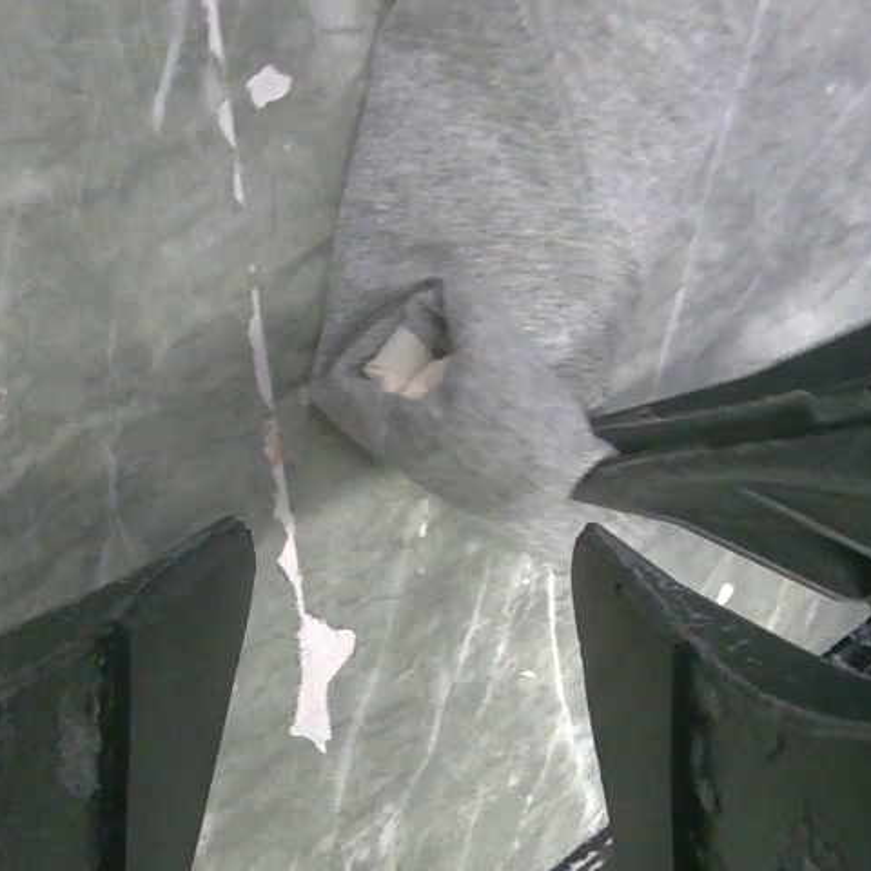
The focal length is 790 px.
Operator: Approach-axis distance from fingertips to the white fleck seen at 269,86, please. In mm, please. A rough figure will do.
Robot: Something like 62 millimeters.
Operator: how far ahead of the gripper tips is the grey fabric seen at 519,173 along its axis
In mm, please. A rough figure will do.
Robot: Around 86 millimeters to go.
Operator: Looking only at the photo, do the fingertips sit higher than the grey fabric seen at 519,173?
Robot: No.
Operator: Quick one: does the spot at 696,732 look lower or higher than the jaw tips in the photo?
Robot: The spot at 696,732 is lower in the photo.
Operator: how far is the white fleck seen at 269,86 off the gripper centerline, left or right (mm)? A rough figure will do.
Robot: 26 millimeters left, approximately.
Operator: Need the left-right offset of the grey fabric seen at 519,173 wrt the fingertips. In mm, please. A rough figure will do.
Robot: Just about 24 millimeters right.
